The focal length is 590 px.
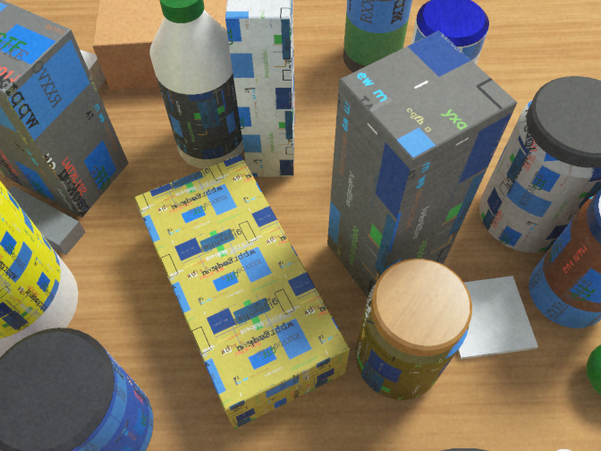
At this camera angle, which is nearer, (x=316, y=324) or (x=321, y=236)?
(x=316, y=324)

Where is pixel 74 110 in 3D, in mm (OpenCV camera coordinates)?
(-170, -86, 442)

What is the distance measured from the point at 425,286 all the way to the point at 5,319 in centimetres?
27.7

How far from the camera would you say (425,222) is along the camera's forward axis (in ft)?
1.26

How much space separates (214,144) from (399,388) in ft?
0.82

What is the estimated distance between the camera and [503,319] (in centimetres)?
45.7

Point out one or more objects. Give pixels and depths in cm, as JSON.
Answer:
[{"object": "can", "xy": [63, 397], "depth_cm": 32.4}, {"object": "box", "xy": [25, 98], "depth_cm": 39.4}, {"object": "block", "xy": [49, 221], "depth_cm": 48.8}]

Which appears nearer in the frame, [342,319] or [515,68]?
[342,319]

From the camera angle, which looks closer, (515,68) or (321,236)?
(321,236)

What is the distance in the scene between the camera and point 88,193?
50.2 centimetres

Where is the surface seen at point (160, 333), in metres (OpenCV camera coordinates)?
(-0.108, 0.084, 0.458)

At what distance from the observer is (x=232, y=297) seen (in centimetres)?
40.9

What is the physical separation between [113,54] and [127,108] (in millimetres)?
53

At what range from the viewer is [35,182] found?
19.63 inches

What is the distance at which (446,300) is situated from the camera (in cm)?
35.1

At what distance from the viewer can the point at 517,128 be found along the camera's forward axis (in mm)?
417

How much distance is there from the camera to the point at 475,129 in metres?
0.32

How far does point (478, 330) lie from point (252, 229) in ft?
0.61
